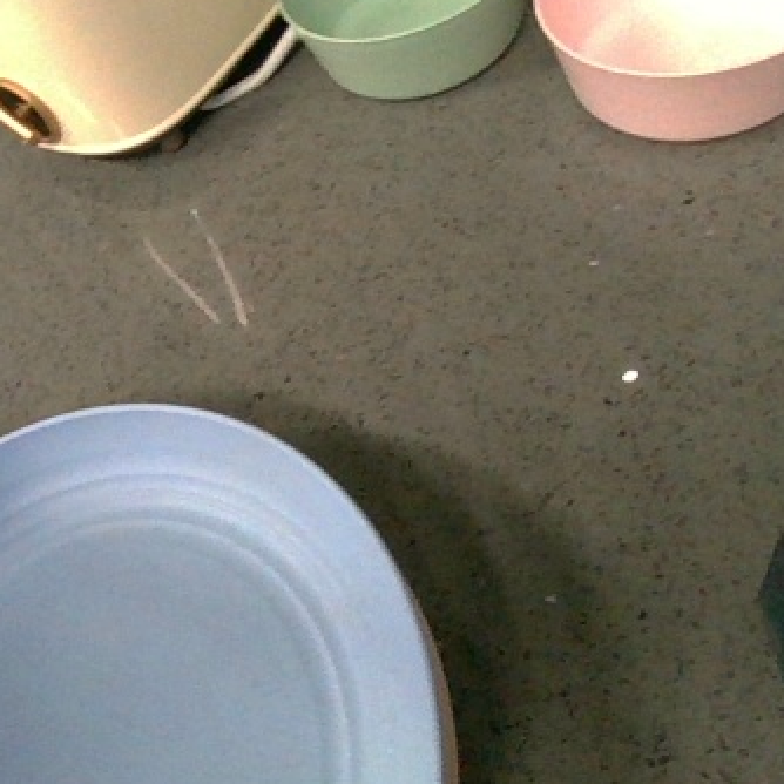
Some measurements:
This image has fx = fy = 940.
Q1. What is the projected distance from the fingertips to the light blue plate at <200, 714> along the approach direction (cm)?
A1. 10.9 cm

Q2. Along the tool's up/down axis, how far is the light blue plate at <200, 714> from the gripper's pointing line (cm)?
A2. down by 16.1 cm

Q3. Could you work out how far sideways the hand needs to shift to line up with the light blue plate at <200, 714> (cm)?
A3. left by 3.3 cm

